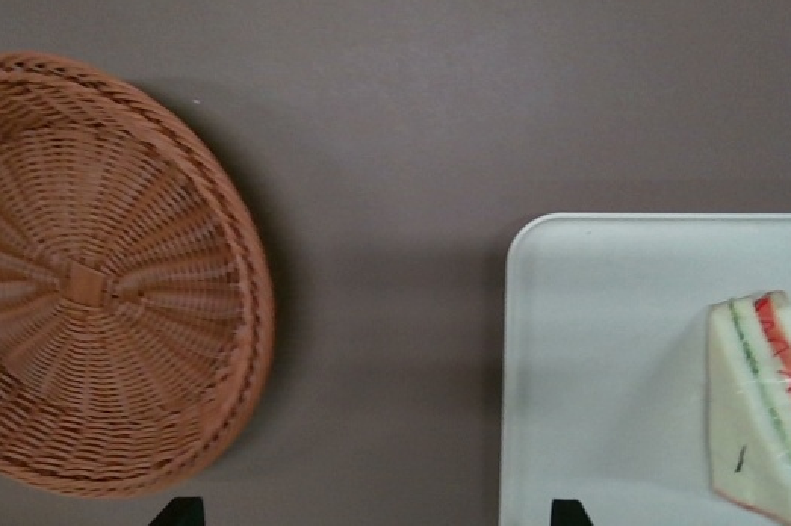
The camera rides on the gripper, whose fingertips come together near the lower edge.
How much more must the gripper move forward for its fingers to be level with the tray at pixel (604, 401)? 24.7 centimeters
What's the planar correction from the current tool axis to the reddish-brown basket at pixel (74, 280)? left 23.6 centimeters, then up 3.6 centimeters
Tell the distance of the fingers tips to the sandwich at pixel (785, 413). 28.7 centimeters
Right or left: which way to slide the gripper toward the tray at pixel (604, 401)? right
Distance from the jaw tips to the reddish-brown basket at pixel (74, 280) along the approach axis? 26.1 centimeters
